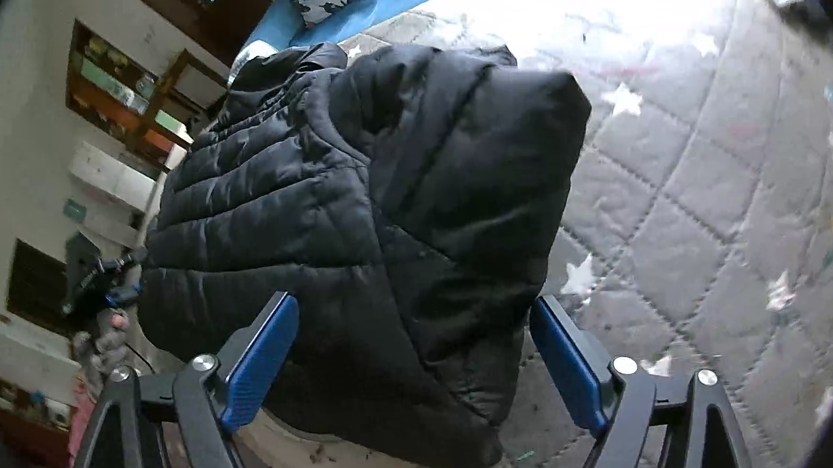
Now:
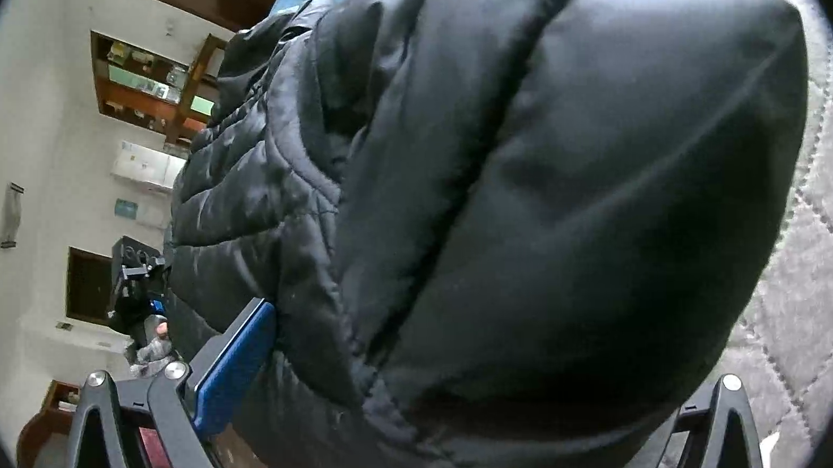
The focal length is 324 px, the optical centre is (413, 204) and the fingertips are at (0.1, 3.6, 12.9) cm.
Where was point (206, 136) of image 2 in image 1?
[211, 137]
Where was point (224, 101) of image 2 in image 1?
[235, 111]
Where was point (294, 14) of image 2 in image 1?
[306, 51]
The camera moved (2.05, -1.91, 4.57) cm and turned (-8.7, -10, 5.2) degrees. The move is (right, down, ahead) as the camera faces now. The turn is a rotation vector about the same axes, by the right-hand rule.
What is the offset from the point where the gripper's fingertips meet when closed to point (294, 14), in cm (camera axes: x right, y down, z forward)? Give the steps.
Match in image 1: (306, 51)
Lens distortion: too large to triangulate
Depth by eye ≈ 19.9 cm
Right of the camera ≈ -8.9 cm
Down from the camera ≈ -14.2 cm
From the fingertips = (right, down, depth) - fingertips = (-8.9, -14.2, 19.9) - (0.1, 3.6, 12.9) = (-9.0, -17.8, 7.0) cm
Between the fingers? no
